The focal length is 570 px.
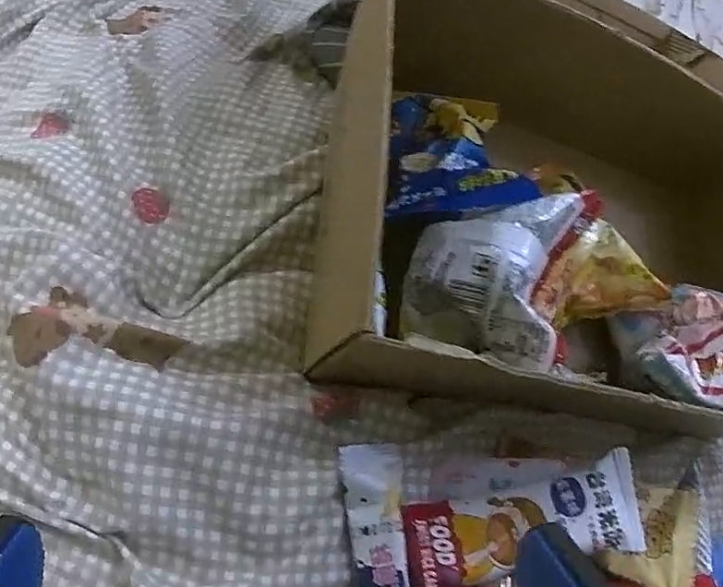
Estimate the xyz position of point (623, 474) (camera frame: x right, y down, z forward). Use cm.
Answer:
(10.8, 6.8, 20.4)

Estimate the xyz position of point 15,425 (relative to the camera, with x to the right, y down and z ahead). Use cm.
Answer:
(-13.6, 5.0, 19.0)

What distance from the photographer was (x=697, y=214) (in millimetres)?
362

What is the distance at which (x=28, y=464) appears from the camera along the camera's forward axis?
0.605ft

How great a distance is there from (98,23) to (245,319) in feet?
0.853

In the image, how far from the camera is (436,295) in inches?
8.95

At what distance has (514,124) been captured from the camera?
13.11 inches

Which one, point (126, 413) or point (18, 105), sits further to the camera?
point (18, 105)

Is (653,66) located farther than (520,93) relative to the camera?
No

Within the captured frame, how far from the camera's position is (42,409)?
19.0cm

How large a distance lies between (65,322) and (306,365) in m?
0.101

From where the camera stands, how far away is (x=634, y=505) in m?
0.196

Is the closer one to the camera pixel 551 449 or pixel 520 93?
pixel 551 449

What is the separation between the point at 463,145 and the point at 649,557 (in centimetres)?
19.8

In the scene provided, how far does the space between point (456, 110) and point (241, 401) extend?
170 millimetres

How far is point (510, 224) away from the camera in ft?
0.730

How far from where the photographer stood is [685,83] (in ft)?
0.868

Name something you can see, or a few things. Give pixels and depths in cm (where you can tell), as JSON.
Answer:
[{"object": "cardboard box", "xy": [349, 233]}, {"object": "checked bedspread", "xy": [109, 510], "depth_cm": 18.4}]
